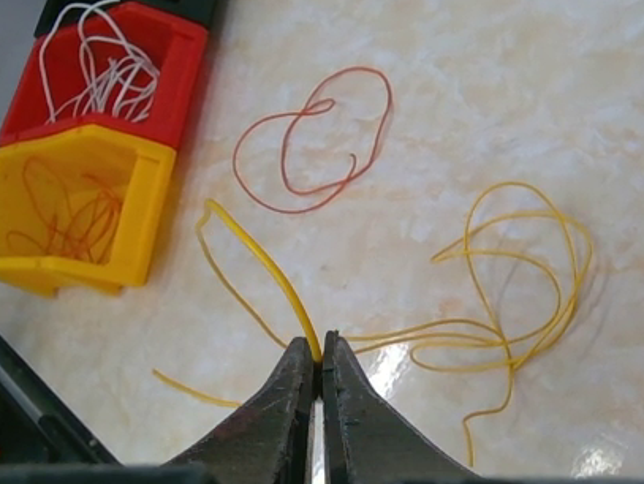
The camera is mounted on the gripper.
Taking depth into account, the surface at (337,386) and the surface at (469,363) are 25.3 centimeters apart.
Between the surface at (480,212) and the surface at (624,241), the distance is 8.4 centimeters.
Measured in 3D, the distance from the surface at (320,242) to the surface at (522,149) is 14.7 centimeters.
